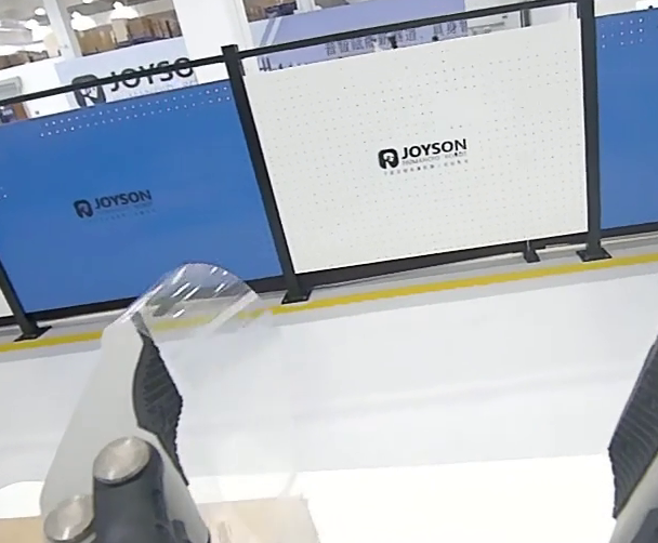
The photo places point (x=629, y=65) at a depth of 1.99 m.
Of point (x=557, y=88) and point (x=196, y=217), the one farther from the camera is point (x=196, y=217).
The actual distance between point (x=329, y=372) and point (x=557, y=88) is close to 1.52 m.
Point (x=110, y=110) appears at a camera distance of 2.33 m.
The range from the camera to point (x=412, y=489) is 0.54 m.
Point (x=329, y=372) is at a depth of 1.96 m.
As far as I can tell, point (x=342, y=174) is 2.44 m from the camera.
